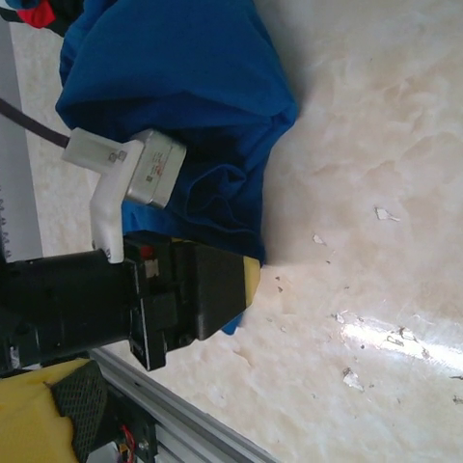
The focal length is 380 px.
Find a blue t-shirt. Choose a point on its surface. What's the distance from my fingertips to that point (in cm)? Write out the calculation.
Where the fingertips would meet: at (290, 378), depth ~ 9.3 cm
Blue t-shirt: at (182, 78), depth ~ 21.0 cm
Ahead = object depth - fingertip depth = 21.0 - 9.3 = 11.7 cm
Right of the fingertips ~ -5.9 cm
Down from the fingertips ~ -12.3 cm
Total distance = sqrt(ahead**2 + right**2 + down**2) = sqrt(11.7**2 + (-5.9)**2 + (-12.3)**2) = 18.0 cm
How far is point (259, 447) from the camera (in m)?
0.34
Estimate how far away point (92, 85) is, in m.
0.21
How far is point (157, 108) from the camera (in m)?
0.22
